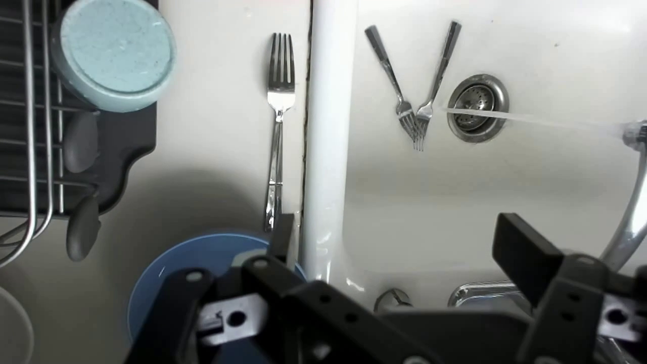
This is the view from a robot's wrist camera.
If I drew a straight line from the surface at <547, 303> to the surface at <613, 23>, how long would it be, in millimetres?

733

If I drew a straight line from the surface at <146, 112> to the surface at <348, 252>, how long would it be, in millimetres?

252

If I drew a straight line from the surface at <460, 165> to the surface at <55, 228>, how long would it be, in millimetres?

564

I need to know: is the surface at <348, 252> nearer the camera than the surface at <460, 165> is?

Yes.

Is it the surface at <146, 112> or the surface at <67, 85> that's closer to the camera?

surface at <67, 85>

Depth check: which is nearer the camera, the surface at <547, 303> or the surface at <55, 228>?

surface at <547, 303>

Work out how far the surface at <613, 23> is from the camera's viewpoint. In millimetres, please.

612

